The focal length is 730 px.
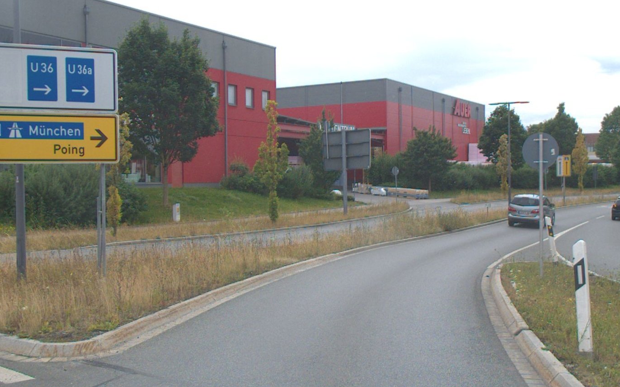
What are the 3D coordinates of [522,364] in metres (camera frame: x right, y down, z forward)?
(2.06, 1.58, 7.13)

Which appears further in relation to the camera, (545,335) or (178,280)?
(178,280)

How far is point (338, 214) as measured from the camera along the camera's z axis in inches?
1757

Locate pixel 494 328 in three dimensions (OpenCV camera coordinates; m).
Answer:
(2.30, 1.60, 9.13)

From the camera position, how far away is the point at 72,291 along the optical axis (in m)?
8.75

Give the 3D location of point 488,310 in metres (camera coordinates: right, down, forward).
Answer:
(2.63, 1.64, 10.82)

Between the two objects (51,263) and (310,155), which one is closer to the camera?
(51,263)

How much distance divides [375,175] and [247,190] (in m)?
24.9

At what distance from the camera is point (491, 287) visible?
1383 centimetres

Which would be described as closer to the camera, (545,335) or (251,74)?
(545,335)

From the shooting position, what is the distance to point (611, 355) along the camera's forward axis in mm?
7101

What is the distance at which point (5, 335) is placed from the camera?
25.7ft

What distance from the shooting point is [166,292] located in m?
10.4

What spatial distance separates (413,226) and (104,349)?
23514mm

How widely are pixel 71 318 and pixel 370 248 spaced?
15491mm

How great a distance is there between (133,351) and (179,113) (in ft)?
110

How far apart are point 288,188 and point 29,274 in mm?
40376

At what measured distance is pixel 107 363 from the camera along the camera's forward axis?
689 centimetres

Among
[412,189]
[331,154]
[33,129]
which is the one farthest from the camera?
[412,189]

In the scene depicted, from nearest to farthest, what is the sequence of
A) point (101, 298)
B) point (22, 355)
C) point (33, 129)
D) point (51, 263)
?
point (22, 355), point (101, 298), point (33, 129), point (51, 263)

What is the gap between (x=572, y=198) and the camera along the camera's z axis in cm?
6253

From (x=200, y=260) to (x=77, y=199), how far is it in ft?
57.8

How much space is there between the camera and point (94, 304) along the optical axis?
9.65 metres
